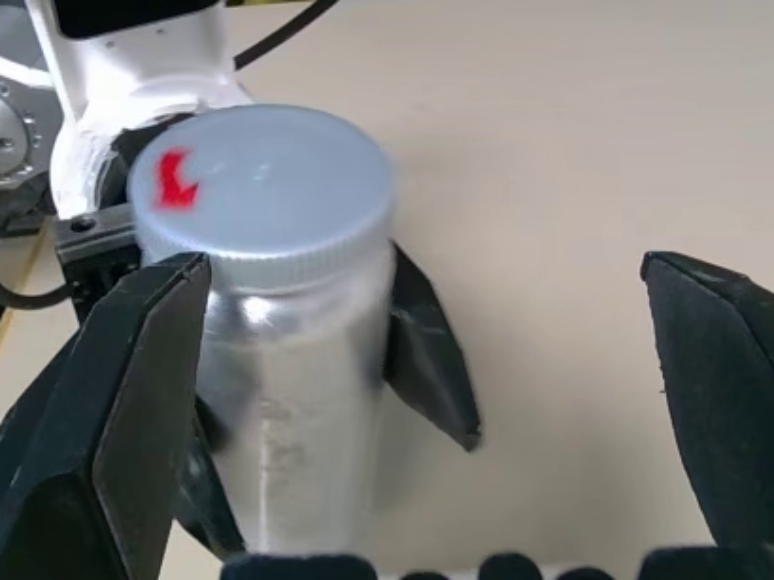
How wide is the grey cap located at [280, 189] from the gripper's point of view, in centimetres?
around 5.2 centimetres

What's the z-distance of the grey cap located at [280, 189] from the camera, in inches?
around 5.8 inches

